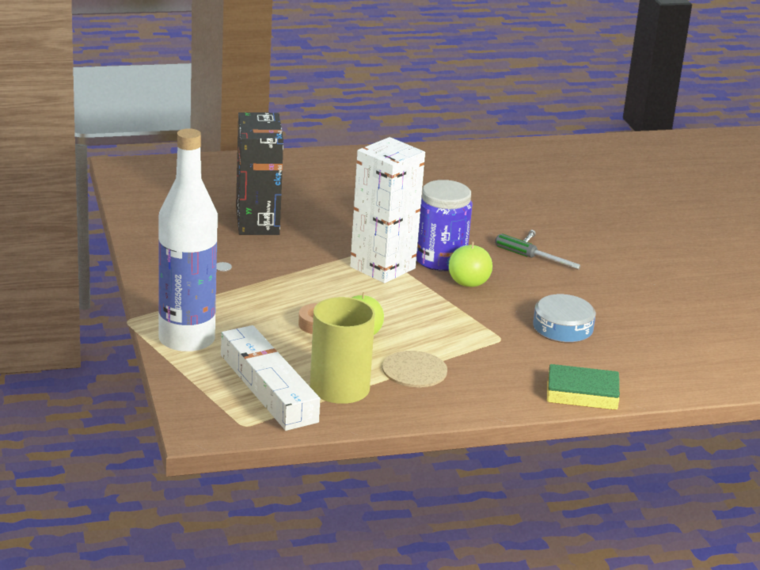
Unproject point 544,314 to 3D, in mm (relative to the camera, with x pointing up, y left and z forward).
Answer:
(-41, -228, 2327)

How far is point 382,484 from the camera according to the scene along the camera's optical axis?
3.485 m

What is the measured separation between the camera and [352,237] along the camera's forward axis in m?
2.460

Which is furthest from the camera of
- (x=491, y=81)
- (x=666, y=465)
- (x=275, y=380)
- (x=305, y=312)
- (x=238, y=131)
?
(x=491, y=81)

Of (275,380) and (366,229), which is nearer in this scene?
(275,380)

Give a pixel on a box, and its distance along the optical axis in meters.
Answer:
(270, 378), 2.130 meters

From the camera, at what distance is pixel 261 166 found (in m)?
2.501

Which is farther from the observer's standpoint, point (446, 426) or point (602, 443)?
point (602, 443)

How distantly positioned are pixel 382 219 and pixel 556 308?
280mm

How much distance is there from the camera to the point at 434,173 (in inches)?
109.97

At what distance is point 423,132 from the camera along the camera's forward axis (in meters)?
5.100

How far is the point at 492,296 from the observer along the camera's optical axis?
2435 mm

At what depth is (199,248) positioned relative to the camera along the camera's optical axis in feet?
7.141

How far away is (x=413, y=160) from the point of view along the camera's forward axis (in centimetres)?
238.9

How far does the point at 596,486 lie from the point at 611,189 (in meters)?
0.946

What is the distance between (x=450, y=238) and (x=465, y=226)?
30mm

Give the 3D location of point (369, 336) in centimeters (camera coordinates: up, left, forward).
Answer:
(-6.6, 1.4, 213.1)

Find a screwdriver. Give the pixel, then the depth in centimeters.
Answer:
[529, 250], 253.7 centimeters

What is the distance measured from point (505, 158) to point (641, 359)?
0.661m
